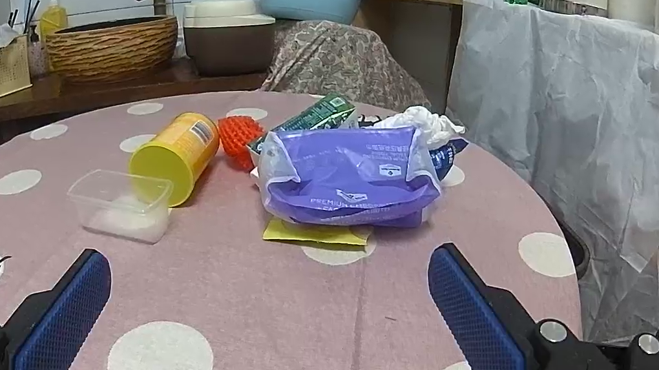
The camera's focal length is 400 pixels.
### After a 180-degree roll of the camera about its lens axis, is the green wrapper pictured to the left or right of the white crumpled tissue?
Right.

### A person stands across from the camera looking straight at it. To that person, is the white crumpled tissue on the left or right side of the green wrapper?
Left.

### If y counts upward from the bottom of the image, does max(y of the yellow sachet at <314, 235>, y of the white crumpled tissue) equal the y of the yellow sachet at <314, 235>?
No.

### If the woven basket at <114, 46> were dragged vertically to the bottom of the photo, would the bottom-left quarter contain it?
Yes.

